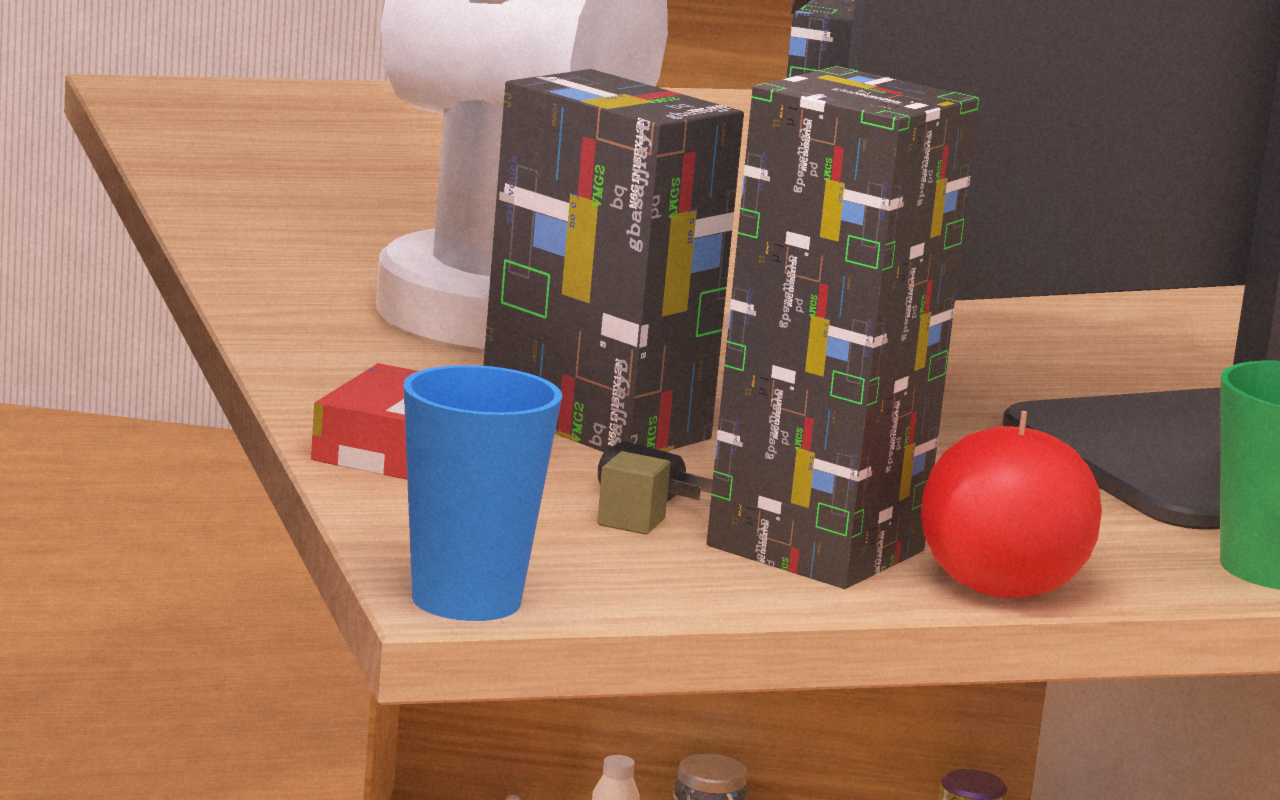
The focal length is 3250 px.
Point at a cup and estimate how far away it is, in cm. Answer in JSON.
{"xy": [475, 485], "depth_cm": 132.2}
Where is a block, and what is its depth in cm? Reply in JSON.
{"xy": [633, 492], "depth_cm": 146.0}
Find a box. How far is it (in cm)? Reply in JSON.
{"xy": [614, 253], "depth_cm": 154.2}
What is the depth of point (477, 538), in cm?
133.1
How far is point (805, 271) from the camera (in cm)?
139.8
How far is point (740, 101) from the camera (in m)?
2.353
